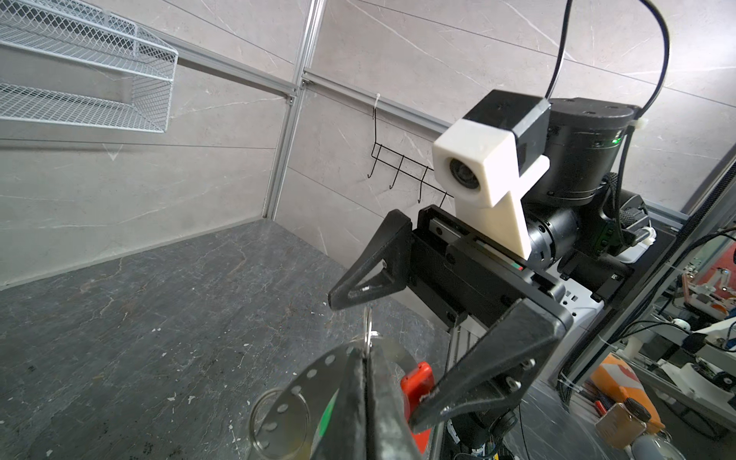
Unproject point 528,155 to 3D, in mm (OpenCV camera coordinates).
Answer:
(75, -27, 120)

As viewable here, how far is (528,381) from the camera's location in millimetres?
130

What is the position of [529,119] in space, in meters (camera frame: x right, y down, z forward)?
(0.068, -0.039, 0.108)

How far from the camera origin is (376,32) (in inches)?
28.25

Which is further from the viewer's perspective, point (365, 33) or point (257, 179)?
point (257, 179)

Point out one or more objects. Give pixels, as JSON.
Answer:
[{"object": "red sleeve", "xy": [416, 382]}]

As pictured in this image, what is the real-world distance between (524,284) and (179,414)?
18.39 inches

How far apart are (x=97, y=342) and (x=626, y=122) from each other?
66.7cm

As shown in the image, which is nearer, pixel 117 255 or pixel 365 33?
pixel 117 255

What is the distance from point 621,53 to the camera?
1.741 feet

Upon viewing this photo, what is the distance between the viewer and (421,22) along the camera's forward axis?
668 millimetres

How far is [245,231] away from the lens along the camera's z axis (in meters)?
0.798

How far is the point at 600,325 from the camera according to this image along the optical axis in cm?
60.8

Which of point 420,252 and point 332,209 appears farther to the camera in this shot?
point 332,209

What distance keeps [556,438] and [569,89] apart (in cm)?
70.9

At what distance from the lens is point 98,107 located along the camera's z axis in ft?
1.350

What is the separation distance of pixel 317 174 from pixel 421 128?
370 mm

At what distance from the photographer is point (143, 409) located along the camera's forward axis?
0.350 m
